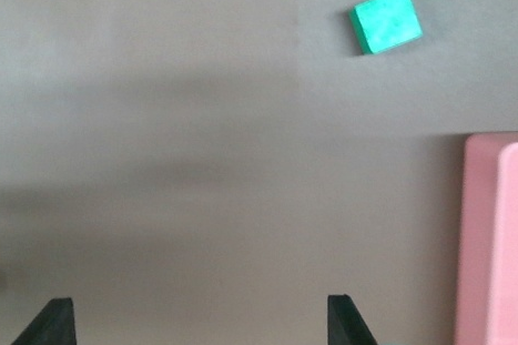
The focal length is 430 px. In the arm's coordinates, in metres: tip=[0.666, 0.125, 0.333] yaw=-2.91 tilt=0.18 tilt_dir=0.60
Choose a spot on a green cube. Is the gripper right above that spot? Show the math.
Green cube: pixel (386, 22)
Spot straight below the gripper: (268, 144)
Error right in the picture ~ 0.113 m
Error up in the picture ~ 0.127 m
Picture right, in the arm's axes = (cos(yaw), sin(yaw)) = (cos(-2.91), sin(-2.91)) = (-0.973, -0.230)
Picture up, in the arm's axes = (-sin(yaw), cos(yaw)) = (0.230, -0.973)
Move = error right * picture right + error up * picture up = 0.113 * (-0.973, -0.230) + 0.127 * (0.230, -0.973) = (-0.081, -0.150) m
Goal = tip + move = (0.666, 0.125) + (-0.081, -0.150) = (0.585, -0.025) m
Length of the move = sqrt((-0.081)**2 + (-0.150)**2) = 0.170 m
Lined up (within 0.02 m)? 0.170 >= 0.02, so no
